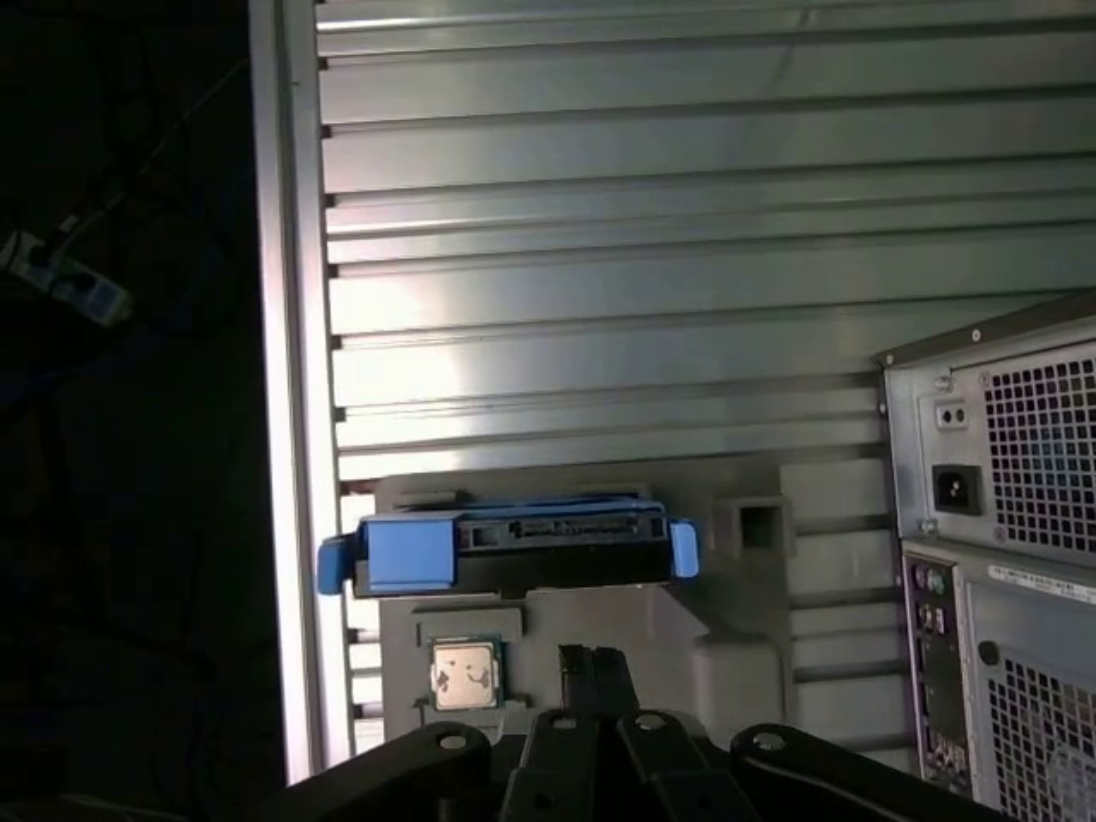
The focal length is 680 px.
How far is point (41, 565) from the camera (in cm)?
115.3
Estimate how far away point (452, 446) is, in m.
0.370
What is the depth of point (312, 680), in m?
0.362
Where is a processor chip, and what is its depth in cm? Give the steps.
Location: (463, 663)
Edges: (430, 675), (499, 675)
Size in pixels = 499 − 430 = 69 px
Physical size ≈ 3.5 cm
Distance from the camera = focal length × physical size / size in pixels = 680 × 3.5 / 69 = 34.5 cm
